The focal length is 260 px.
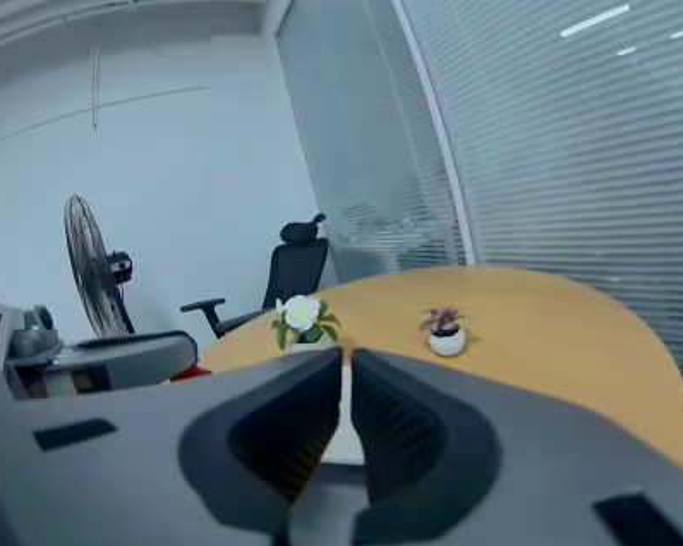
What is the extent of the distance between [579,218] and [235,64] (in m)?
2.253

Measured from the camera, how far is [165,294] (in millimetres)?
1552

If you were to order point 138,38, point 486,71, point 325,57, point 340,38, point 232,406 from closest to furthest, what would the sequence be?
point 232,406 → point 486,71 → point 340,38 → point 325,57 → point 138,38

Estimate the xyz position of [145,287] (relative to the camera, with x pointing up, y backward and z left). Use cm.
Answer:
(-14.1, -149.3, 126.9)

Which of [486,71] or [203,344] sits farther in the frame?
[203,344]

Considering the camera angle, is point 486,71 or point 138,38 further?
point 138,38

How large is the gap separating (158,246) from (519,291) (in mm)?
1873

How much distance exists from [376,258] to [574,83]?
3.610 feet

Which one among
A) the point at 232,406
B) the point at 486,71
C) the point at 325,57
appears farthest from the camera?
the point at 325,57

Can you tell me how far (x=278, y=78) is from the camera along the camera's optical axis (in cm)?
151.7

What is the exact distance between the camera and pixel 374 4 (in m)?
0.665

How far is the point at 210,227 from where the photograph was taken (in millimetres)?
1605

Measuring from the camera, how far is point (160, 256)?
4.947 feet

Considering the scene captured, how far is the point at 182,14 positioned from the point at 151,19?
256 millimetres

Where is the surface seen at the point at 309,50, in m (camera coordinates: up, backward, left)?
(1.234, -1.122, 0.198)

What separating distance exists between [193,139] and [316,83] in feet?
3.073

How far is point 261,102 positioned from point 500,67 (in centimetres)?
169.5

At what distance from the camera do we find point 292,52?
127.4 centimetres

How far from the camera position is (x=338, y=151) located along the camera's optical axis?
1268 mm

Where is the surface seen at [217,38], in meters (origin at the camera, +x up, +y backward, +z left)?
(1.767, -1.407, 1.022)

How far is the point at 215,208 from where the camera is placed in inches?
62.92

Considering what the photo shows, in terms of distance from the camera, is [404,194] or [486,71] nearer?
[486,71]

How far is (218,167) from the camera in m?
1.568
